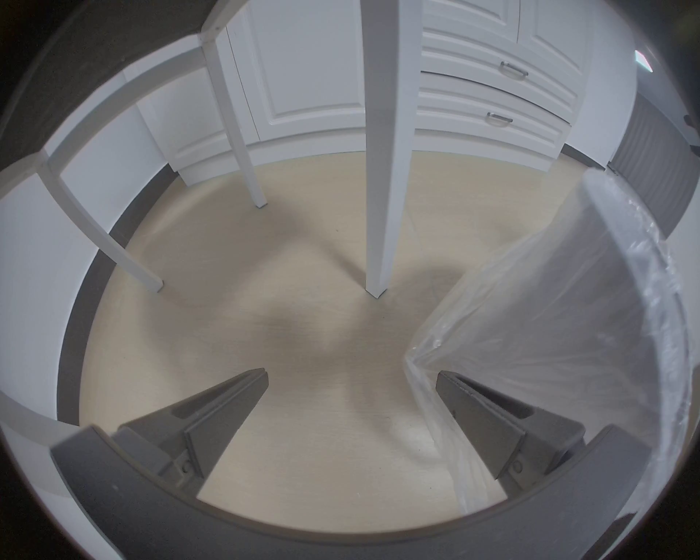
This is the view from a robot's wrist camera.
Prompt: how far away is the spot at pixel column 516, row 203 from the camera in this shot
(in cm) A rough figure will do. Answer in a sentence.
Response: The distance between the camera and the spot at pixel column 516, row 203 comes out to 40 cm.

Prompt: What is the true 3D distance from the spot at pixel column 270, row 393 to the spot at pixel column 516, row 203, in cm? A rough figure will do. Answer in a sentence.
Response: The straight-line distance between the spot at pixel column 270, row 393 and the spot at pixel column 516, row 203 is 71 cm.

Prompt: Estimate, in the real 3D scene, the distance from the spot at pixel column 290, row 184 to the spot at pixel column 344, row 273. (in cm) A rough figure will do. Answer in a sentence.
Response: The segment joining the spot at pixel column 290, row 184 and the spot at pixel column 344, row 273 has a length of 34 cm.

Prompt: I need to know if the spot at pixel column 413, row 399 is closer than 50 cm to the camera. True or false?
Response: True

Prompt: From where the camera sits, does the spot at pixel column 290, row 184 lie nearer than the spot at pixel column 344, row 273? True or false?
Response: False

